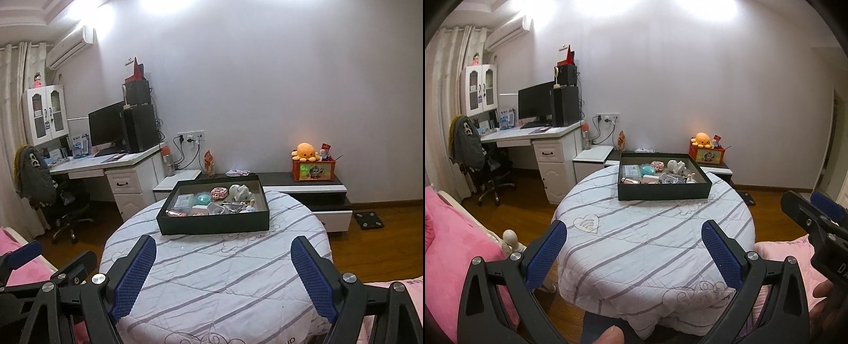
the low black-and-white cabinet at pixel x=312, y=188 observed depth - 1.27 m.
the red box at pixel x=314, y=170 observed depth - 1.34 m.
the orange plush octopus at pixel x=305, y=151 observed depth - 1.33 m.
